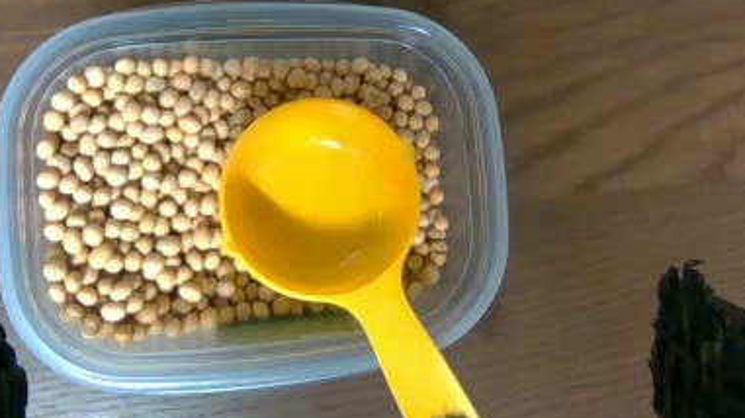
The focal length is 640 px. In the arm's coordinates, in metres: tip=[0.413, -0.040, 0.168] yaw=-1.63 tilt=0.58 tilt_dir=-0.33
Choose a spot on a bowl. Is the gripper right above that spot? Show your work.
Bowl: at (288, 352)
Going straight down, the gripper lands at: (251, 283)
Offset right in the picture: about 0.011 m
Offset up in the picture: about -0.021 m
Picture right, in the arm's axes = (cos(yaw), sin(yaw)) = (cos(-1.63), sin(-1.63)) = (-0.059, -0.998)
Picture up, in the arm's axes = (-sin(yaw), cos(yaw)) = (0.998, -0.059)
Move = offset right * picture right + offset up * picture up = 0.011 * (-0.059, -0.998) + (-0.021) * (0.998, -0.059) = (-0.022, -0.010) m
Target = tip + move = (0.413, -0.040) + (-0.022, -0.010) = (0.391, -0.050) m
Distance to move = sqrt((-0.022)^2 + (-0.010)^2) = 0.024 m
Lined up (within 0.02 m)? 0.024 >= 0.02, so no
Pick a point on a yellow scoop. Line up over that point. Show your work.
Yellow scoop: at (317, 180)
Going straight down, the gripper lands at: (251, 283)
Offset right in the picture: about 0.021 m
Offset up in the picture: about 0.034 m
Picture right, in the arm's axes = (cos(yaw), sin(yaw)) = (cos(-1.63), sin(-1.63)) = (-0.059, -0.998)
Picture up, in the arm's axes = (-sin(yaw), cos(yaw)) = (0.998, -0.059)
Move = offset right * picture right + offset up * picture up = 0.021 * (-0.059, -0.998) + 0.034 * (0.998, -0.059) = (0.033, -0.023) m
Target = tip + move = (0.413, -0.040) + (0.033, -0.023) = (0.446, -0.063) m
Distance to move = sqrt(0.033^2 + (-0.023)^2) = 0.040 m
Lined up before moving (within 0.02 m)? 0.040 >= 0.02, so no
